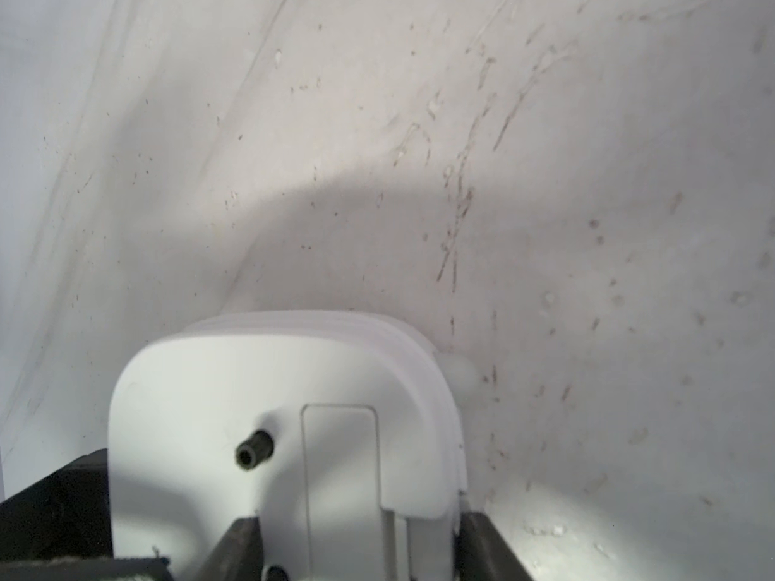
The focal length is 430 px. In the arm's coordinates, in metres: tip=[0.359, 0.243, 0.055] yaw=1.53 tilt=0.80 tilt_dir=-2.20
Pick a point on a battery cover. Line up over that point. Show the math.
Battery cover: at (341, 484)
Where the gripper would land: (358, 538)
Error right in the picture ~ -0.001 m
Error up in the picture ~ 0.014 m
Picture right, in the arm's axes = (cos(yaw), sin(yaw)) = (cos(1.53), sin(1.53)) = (0.041, 0.999)
Picture up, in the arm's axes = (-sin(yaw), cos(yaw)) = (-0.999, 0.041)
Move = error right * picture right + error up * picture up = -0.001 * (0.041, 0.999) + 0.014 * (-0.999, 0.041) = (-0.014, 0.000) m
Target = tip + move = (0.359, 0.243) + (-0.014, 0.000) = (0.345, 0.243) m
Length of the move = sqrt((-0.014)**2 + 0.000**2) = 0.014 m
Lined up already (within 0.02 m)? 0.014 < 0.02, so yes
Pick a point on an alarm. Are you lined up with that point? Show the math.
Alarm: at (202, 425)
Where the gripper would land: (358, 538)
Error right in the picture ~ -0.034 m
Error up in the picture ~ 0.022 m
Picture right, in the arm's axes = (cos(yaw), sin(yaw)) = (cos(1.53), sin(1.53)) = (0.041, 0.999)
Picture up, in the arm's axes = (-sin(yaw), cos(yaw)) = (-0.999, 0.041)
Move = error right * picture right + error up * picture up = -0.034 * (0.041, 0.999) + 0.022 * (-0.999, 0.041) = (-0.023, -0.033) m
Target = tip + move = (0.359, 0.243) + (-0.023, -0.033) = (0.336, 0.210) m
Length of the move = sqrt((-0.023)**2 + (-0.033)**2) = 0.040 m
Lined up (within 0.02 m)? 0.040 >= 0.02, so no
